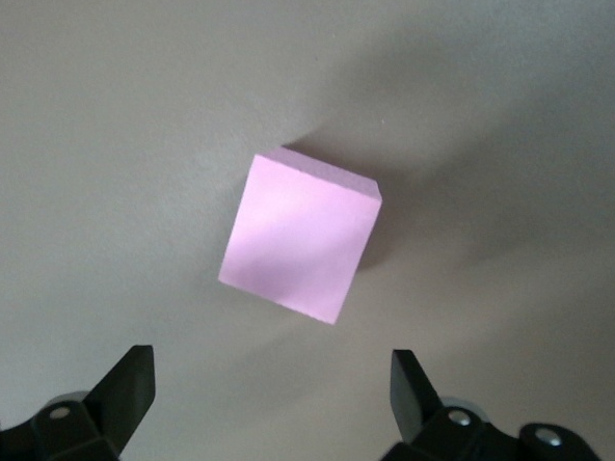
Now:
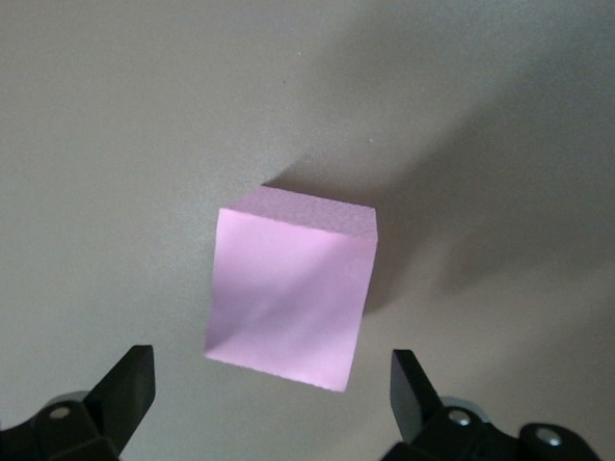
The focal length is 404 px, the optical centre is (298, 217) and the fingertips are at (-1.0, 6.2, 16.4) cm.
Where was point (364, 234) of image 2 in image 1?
[371, 195]
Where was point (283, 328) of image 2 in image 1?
[290, 263]
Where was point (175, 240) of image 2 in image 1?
[194, 184]
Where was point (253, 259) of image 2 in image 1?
[276, 201]
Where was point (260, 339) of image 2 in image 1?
[268, 270]
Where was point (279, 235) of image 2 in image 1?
[302, 184]
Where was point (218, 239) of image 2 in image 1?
[249, 179]
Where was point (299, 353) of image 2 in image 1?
[300, 285]
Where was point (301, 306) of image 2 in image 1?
[309, 247]
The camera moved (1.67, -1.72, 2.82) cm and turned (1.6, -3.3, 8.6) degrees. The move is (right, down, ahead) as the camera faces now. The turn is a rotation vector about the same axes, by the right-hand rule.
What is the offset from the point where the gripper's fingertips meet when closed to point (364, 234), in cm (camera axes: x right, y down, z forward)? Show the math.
Match in image 1: (371, 195)
Lens distortion: small
Without the rotation = (371, 195) rotated by (-1.6, 3.3, -8.6) degrees = (392, 194)
Disparity in y = 194 - 234 = -40 px
Pixels from centre = 194 - 217 = -23 px
Depth = (focal length × move down - pixels from centre × move ahead) / disparity = (404 × (-1.72) - (-23) × 2.82) / (-40) = (-694.88 - (-64.86)) / (-40) = -630.02 / (-40) = 15.8 cm
Right of the camera = (x - centre x) × depth / focal length = (364 - 298) × 15.8 / 404 = 2.6 cm
Down from the camera = (y - centre y) × depth / focal length = (234 - 217) × 15.8 / 404 = 0.7 cm
From the fingertips = (right, down, depth) - fingertips = (2.6, 0.7, 15.8) - (-1.0, 6.2, 16.4) = (3.6, -5.5, -0.6) cm
If I closed now, would that point be between the fingertips? no
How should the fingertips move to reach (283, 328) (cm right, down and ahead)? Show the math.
Match in image 1: (290, 263)
Lens distortion: small
Without the rotation = (290, 263) rotated by (-1.6, 3.3, -8.6) degrees = (321, 273)
Disparity in y = 273 - 328 = -55 px
Pixels from centre = 273 - 217 = 56 px
Depth = (focal length × move down - pixels from centre × move ahead) / disparity = (404 × (-1.72) - 56 × 2.82) / (-55) = (-694.88 - 157.92) / (-55) = -852.8 / (-55) = 15.5 cm
Right of the camera = (x - centre x) × depth / focal length = (283 - 298) × 15.5 / 404 = -0.6 cm
Down from the camera = (y - centre y) × depth / focal length = (328 - 217) × 15.5 / 404 = 4.3 cm
From the fingertips = (right, down, depth) - fingertips = (-0.6, 4.3, 15.5) - (-1.0, 6.2, 16.4) = (0.4, -1.9, -0.9) cm
If I closed now, would that point be between the fingertips? no
